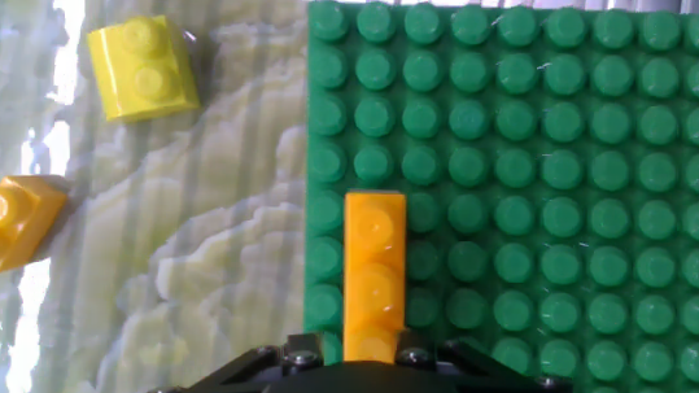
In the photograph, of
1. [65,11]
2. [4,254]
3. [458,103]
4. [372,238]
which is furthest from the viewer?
[65,11]

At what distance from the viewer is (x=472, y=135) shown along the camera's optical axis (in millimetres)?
386

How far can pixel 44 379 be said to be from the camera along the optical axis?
459mm

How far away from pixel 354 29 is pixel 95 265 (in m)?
0.26

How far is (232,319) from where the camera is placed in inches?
17.92

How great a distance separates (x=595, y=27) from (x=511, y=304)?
7.57 inches

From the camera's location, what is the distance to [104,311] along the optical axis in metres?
0.46

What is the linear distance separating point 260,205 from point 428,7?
19.2 cm

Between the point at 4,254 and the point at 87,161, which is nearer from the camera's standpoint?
the point at 4,254

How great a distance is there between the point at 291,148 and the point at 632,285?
0.858ft

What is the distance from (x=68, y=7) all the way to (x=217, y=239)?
20.9 centimetres

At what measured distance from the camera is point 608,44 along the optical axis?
38.2cm

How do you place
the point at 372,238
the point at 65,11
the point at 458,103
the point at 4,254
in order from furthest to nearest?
the point at 65,11, the point at 4,254, the point at 458,103, the point at 372,238

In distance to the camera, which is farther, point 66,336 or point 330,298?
point 66,336

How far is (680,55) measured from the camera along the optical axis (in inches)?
15.23

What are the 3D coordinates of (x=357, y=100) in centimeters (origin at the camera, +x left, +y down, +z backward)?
(-0.5, -6.5, -39.3)

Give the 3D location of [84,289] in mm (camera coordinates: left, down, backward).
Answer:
(201, 71, -457)

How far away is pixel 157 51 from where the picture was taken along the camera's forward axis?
0.40 m

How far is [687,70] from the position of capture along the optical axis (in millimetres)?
386

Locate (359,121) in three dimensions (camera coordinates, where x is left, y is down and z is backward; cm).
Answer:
(-0.7, -5.0, -38.9)

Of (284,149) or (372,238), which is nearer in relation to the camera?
(372,238)

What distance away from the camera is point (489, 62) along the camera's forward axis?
385 millimetres

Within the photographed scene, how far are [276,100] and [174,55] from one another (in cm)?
8.1
